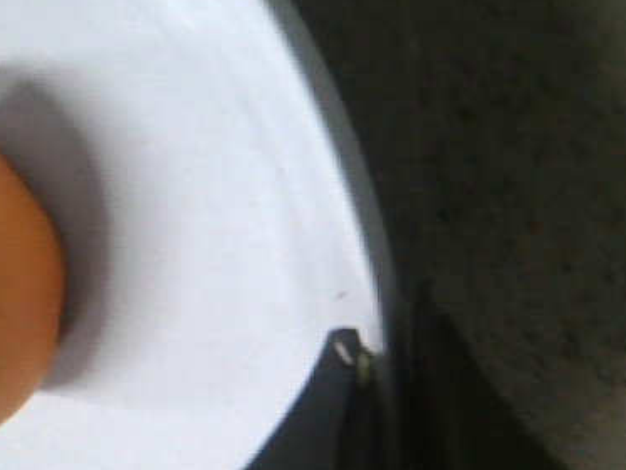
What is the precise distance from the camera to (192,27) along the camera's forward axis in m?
0.138

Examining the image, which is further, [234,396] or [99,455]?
[99,455]

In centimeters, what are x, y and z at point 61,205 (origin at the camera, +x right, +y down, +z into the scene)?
(-5.0, -0.6, 17.1)

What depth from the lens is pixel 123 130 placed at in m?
0.157

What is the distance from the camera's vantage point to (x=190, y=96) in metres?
0.145

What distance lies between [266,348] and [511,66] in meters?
0.077

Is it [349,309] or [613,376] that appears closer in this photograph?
[349,309]

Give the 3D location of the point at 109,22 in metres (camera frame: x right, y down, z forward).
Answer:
(-0.037, -0.039, 0.151)

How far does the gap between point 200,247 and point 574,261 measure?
0.248 ft

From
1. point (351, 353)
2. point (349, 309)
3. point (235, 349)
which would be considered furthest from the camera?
point (235, 349)

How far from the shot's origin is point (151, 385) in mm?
166

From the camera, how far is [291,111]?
130 mm

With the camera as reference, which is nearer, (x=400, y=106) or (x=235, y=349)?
(x=235, y=349)

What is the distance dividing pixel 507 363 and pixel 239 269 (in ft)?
0.225

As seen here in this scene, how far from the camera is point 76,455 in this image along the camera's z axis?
0.181 m

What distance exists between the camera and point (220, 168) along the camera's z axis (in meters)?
0.145

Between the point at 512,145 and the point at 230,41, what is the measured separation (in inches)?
2.69

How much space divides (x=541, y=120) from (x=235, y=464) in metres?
0.089

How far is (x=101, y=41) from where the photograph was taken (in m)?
0.154

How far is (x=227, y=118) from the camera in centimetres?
14.1

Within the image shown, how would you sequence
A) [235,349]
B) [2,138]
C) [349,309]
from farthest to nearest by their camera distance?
[2,138]
[235,349]
[349,309]

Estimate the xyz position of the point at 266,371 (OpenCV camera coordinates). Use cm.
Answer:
(-0.8, 2.4, 14.8)
